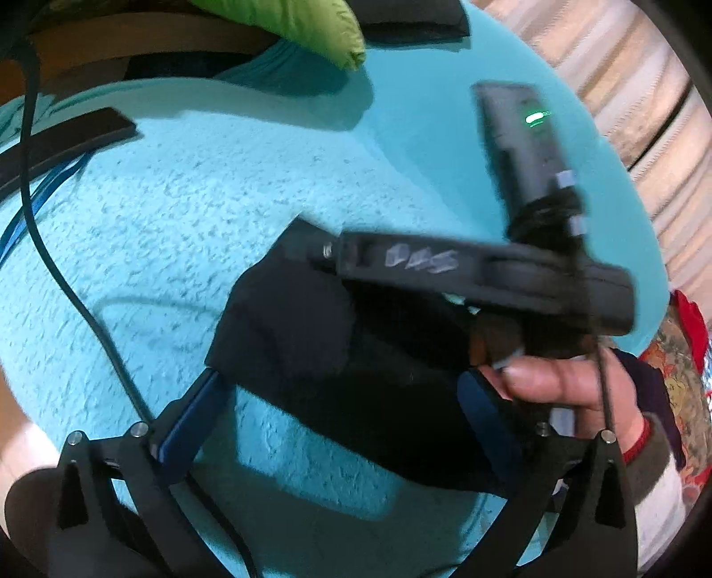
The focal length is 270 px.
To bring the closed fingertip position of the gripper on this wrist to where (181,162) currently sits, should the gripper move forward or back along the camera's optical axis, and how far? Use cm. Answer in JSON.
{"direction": "forward", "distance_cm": 5.0}

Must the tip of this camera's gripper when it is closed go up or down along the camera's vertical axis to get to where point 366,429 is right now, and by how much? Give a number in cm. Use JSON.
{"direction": "down", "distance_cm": 4.3}

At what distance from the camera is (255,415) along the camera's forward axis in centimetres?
11.9

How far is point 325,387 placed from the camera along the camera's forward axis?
0.144 metres

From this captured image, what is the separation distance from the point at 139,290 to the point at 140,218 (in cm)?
5.5

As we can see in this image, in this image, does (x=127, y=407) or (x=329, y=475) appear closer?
(x=127, y=407)

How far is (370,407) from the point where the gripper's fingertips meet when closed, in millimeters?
38

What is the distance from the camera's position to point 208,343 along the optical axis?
126 millimetres

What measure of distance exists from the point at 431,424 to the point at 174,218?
21.0 centimetres

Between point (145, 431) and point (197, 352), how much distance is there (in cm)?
6.1

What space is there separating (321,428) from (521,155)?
17.1cm

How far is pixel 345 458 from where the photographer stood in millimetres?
129

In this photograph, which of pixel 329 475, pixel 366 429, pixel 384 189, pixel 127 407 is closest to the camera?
pixel 127 407

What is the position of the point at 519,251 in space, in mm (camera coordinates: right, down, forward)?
(59, -14, 80)

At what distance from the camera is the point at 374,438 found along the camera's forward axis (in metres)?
0.141

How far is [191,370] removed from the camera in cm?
11.2

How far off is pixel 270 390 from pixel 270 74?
0.643 m

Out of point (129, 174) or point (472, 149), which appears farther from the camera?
point (472, 149)

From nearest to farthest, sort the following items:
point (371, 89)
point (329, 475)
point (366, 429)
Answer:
point (329, 475), point (366, 429), point (371, 89)

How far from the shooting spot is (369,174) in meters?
0.378

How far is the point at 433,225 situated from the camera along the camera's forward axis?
0.394 meters

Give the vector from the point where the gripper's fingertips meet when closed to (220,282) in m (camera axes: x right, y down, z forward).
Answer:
(-0.073, -0.040, 0.017)

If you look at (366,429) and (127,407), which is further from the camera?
(366,429)

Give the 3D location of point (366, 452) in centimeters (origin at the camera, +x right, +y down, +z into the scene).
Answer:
(1.1, 9.3, 13.9)

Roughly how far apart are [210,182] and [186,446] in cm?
18.8

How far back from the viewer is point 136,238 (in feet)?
0.418

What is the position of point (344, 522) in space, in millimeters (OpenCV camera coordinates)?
(-2, 120, 106)
